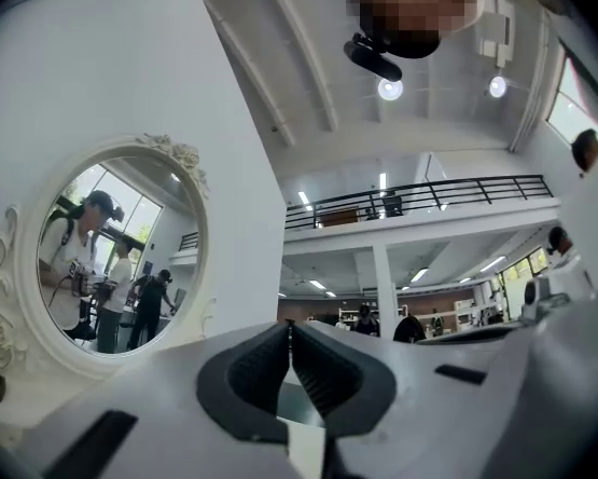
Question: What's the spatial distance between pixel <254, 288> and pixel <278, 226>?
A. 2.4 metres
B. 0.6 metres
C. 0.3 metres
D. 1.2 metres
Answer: B

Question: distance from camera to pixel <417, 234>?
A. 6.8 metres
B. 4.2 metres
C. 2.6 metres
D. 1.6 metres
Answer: C

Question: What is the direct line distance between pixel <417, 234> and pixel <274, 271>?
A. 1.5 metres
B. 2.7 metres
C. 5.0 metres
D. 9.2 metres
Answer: B

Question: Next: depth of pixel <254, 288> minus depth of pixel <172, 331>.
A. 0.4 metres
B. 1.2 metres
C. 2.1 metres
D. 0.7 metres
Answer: A

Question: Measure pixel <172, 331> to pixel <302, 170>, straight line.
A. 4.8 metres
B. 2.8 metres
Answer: A

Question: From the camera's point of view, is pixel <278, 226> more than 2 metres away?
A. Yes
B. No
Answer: B

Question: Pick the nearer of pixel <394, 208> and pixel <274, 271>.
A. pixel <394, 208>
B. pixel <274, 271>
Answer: B

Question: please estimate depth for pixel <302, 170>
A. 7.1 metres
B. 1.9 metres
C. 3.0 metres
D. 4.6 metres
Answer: D

